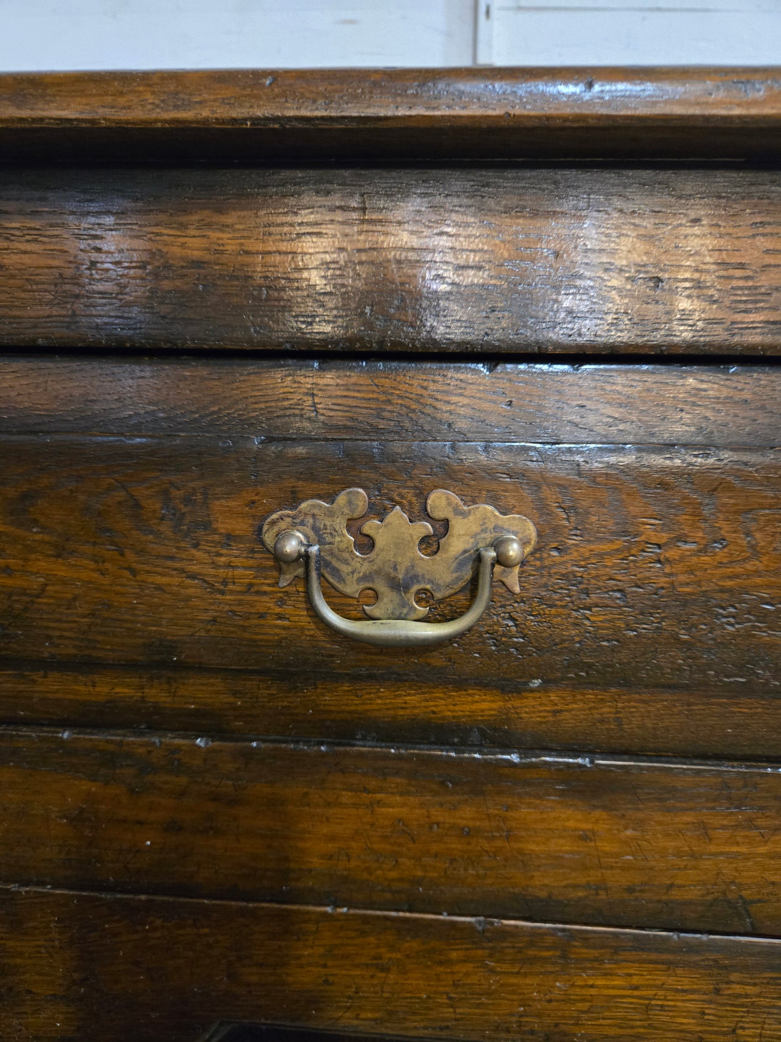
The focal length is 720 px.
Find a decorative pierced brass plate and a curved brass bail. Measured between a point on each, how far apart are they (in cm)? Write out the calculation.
Decorative pierced brass plate: at (398, 559), depth ≈ 28.3 cm
Curved brass bail: at (400, 626), depth ≈ 27.9 cm
Offset across the image ≈ 2.6 cm
Depth offset = 28.3 - 27.9 = 0.4 cm
Straight-line distance = sqrt(offset across the image^2 + depth offset^2) = sqrt(2.6^2 + 0.4^2) = 2.6 cm
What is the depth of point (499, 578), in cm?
28.3
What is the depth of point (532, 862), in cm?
29.7
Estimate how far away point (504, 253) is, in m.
0.273
